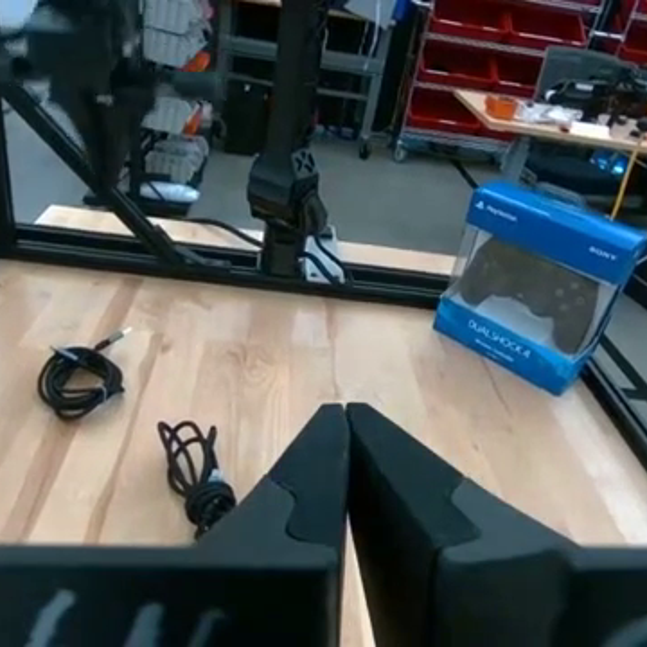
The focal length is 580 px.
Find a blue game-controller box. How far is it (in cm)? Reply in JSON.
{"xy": [547, 257], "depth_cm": 59.8}
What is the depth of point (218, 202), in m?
3.07
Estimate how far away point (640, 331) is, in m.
2.54
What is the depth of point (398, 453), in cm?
8.1
